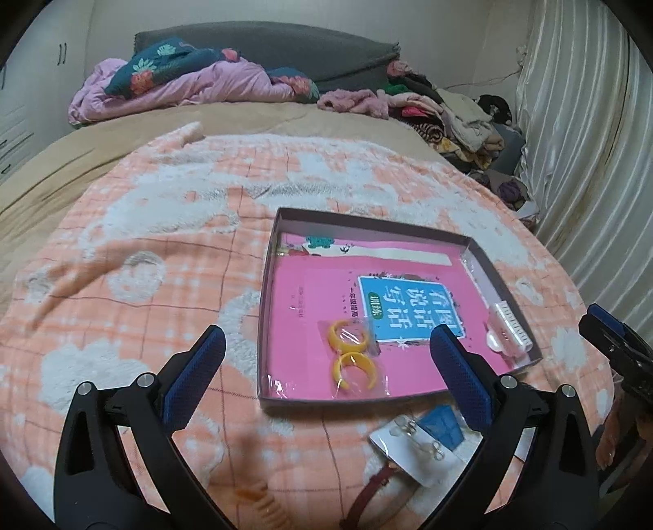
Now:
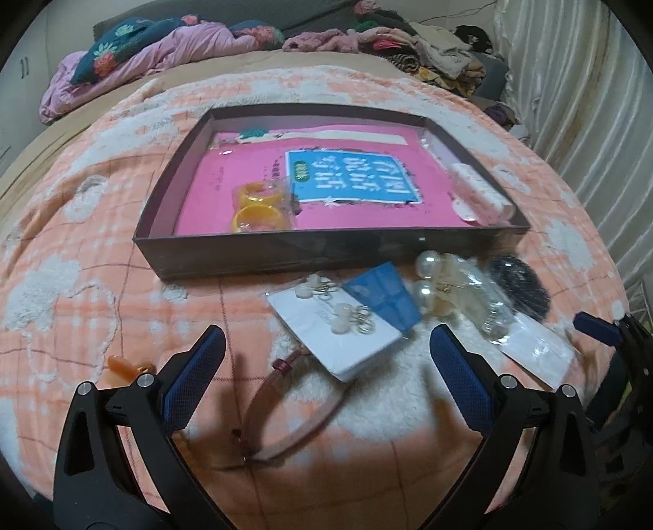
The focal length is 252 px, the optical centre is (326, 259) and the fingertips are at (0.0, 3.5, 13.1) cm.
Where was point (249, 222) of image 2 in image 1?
[347, 370]
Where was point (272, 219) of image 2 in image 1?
[365, 367]
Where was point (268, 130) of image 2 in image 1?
[334, 239]
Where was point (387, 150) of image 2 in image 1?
[437, 274]
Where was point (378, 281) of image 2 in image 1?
[442, 419]
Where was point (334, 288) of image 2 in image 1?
[415, 427]
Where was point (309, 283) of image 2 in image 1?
[397, 423]
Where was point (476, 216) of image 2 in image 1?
[503, 348]
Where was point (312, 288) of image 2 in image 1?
[400, 428]
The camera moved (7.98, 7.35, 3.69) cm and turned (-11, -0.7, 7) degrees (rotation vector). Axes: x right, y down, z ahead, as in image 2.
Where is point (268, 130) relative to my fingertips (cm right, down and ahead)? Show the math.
Same point in image 1: (334, 239)
Lens distortion: too large to triangulate
Depth by eye ≈ 28.2 cm
Right of the camera ≈ -7.2 cm
Down from the camera ≈ -16.3 cm
From the fingertips = (right, down, depth) - fingertips = (-7.2, -16.3, 28.2) - (0.0, 3.5, 13.1) = (-7.2, -19.8, 15.1) cm
Would closing now pinch that exact spot? no
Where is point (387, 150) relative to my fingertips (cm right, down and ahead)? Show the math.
Same point in image 1: (437, 274)
Lens distortion: too large to triangulate
Depth by eye ≈ 28.1 cm
Right of the camera ≈ 7.5 cm
Down from the camera ≈ -13.4 cm
From the fingertips = (right, down, depth) - fingertips = (7.5, -13.4, 28.1) - (0.0, 3.5, 13.1) = (7.5, -16.9, 15.0) cm
Would closing now pinch that exact spot? no
